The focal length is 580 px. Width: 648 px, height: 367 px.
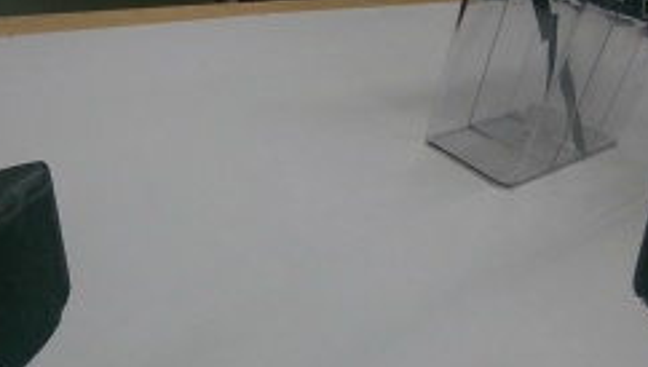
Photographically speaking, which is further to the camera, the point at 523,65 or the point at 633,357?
the point at 523,65

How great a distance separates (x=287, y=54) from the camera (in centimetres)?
43.0

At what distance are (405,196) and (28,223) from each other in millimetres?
226

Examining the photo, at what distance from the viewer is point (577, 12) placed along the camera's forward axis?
0.27m

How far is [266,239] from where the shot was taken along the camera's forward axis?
0.24 m

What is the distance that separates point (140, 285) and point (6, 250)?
0.14m

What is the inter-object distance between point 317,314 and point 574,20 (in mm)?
179

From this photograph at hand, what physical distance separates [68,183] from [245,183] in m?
0.08

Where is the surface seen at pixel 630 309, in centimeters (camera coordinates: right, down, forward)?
(12.4, 5.1, 23.5)

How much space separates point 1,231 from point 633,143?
1.303ft

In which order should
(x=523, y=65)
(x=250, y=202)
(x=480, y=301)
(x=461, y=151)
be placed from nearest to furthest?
(x=480, y=301), (x=250, y=202), (x=523, y=65), (x=461, y=151)

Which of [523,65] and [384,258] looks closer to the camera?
[384,258]

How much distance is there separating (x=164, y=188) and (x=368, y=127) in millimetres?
133

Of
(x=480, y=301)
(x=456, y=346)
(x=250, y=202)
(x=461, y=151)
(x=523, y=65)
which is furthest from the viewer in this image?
(x=461, y=151)

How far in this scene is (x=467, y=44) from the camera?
0.30m

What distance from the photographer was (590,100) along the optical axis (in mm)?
312

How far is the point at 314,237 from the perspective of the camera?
0.803ft

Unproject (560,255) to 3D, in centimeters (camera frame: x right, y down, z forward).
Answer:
(10.5, 3.2, 26.0)

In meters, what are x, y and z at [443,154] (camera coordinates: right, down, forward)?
(0.066, -0.016, 0.327)

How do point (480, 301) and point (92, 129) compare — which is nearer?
point (480, 301)

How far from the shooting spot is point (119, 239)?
225 millimetres

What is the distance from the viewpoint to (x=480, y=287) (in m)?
0.23

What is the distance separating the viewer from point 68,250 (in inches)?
8.49
